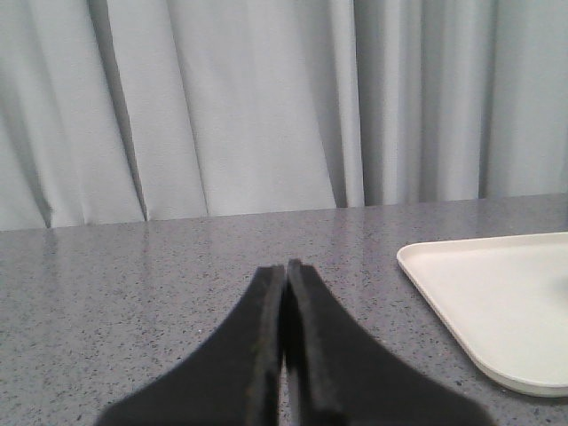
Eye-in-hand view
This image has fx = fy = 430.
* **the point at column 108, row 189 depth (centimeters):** 62.9
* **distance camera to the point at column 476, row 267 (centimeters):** 41.1
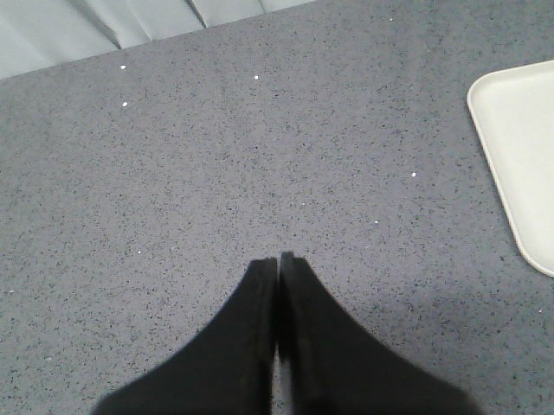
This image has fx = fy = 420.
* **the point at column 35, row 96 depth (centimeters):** 65.0
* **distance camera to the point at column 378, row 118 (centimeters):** 46.6
